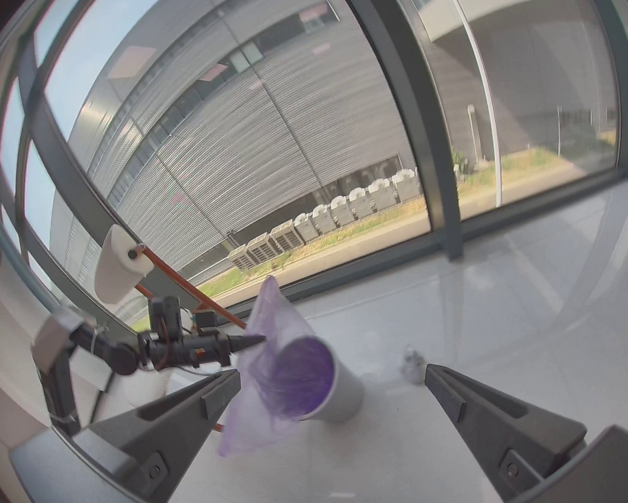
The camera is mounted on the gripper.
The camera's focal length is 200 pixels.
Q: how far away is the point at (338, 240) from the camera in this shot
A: 92.6 cm.
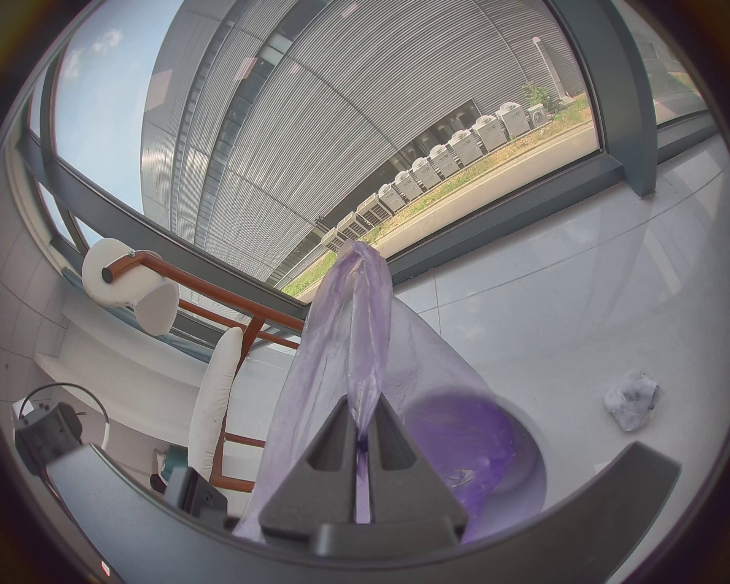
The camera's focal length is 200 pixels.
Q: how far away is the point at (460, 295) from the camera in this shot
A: 49.9 cm.
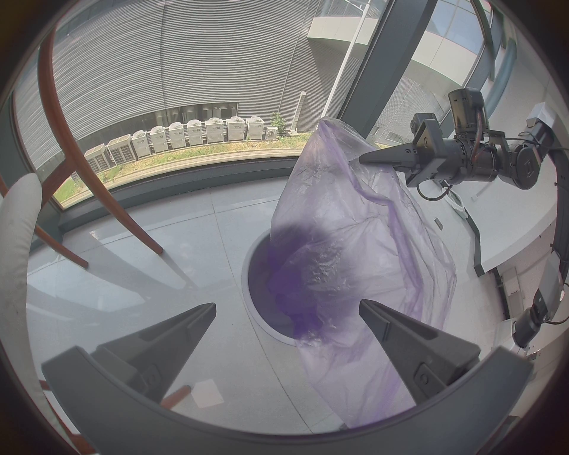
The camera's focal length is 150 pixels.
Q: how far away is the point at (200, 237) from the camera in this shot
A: 48.2 cm.
